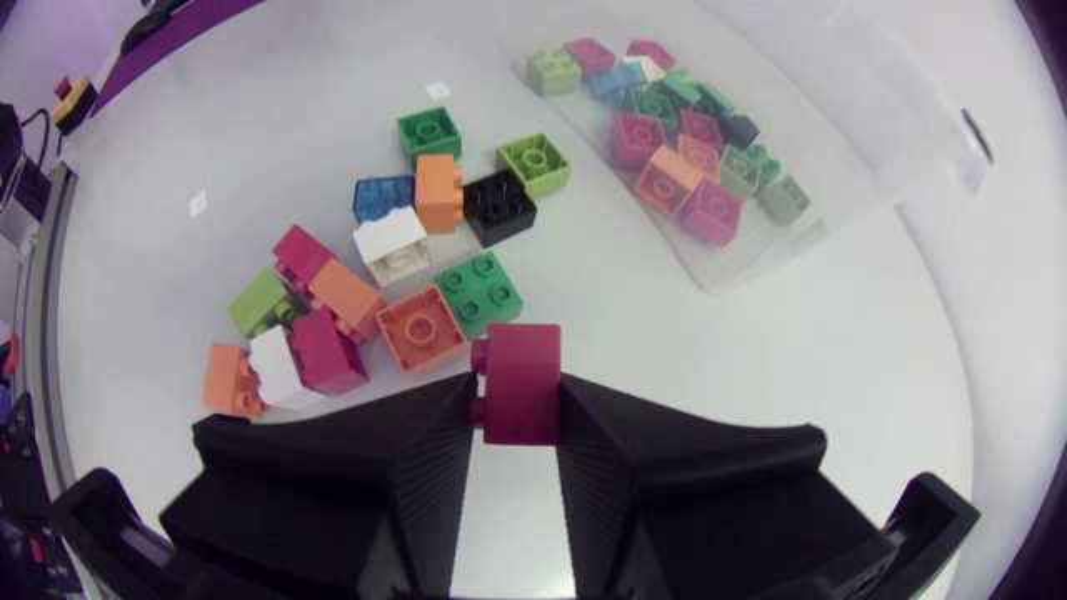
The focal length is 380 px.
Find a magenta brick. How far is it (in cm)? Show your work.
Position in the image: (519, 384)
Edges: (515, 324), (515, 444)
Size in pixels = 444 − 324 = 120 px
Real size ≈ 3.0 cm
Distance from the camera = focal length × real size / size in pixels = 380 × 3.0 / 120 = 9.5 cm
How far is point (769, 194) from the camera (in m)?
0.138
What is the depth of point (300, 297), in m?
0.175
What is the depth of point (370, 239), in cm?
16.6
